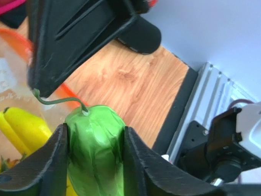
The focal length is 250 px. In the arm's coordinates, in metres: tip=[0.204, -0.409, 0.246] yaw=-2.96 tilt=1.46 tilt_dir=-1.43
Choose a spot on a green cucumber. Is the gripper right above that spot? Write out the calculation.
Green cucumber: pixel (99, 157)
Going straight down, the gripper lands at: (97, 134)
Gap right in the image ≈ -0.003 m
Gap up in the image ≈ -0.019 m
Image right, in the arm's axes = (cos(yaw), sin(yaw)) = (cos(-2.96), sin(-2.96)) = (-0.984, -0.181)
Image up, in the arm's axes = (-sin(yaw), cos(yaw)) = (0.181, -0.984)
Move = gap right × image right + gap up × image up = -0.003 × (-0.984, -0.181) + (-0.019) × (0.181, -0.984) = (0.000, 0.019) m
New position = tip + move = (0.204, -0.409) + (0.000, 0.019) = (0.204, -0.390) m
Distance to move = √(0.000² + 0.019²) = 0.019 m
Lined up (within 0.02 m)? 0.019 < 0.02, so yes
